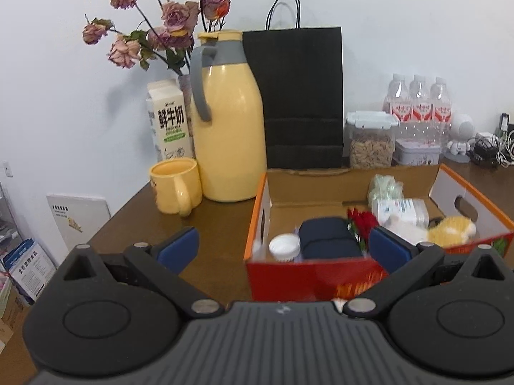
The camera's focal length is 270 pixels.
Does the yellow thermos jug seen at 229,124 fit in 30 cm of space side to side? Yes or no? Yes.
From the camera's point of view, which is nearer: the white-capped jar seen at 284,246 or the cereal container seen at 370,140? Closer: the white-capped jar
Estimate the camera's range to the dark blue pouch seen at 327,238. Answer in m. That's 0.324 m.
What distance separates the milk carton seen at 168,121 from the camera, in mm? The depth is 537 mm.
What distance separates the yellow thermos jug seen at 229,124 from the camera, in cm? Maybe 45.4 cm.
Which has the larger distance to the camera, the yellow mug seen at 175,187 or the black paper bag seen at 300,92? The black paper bag is further.
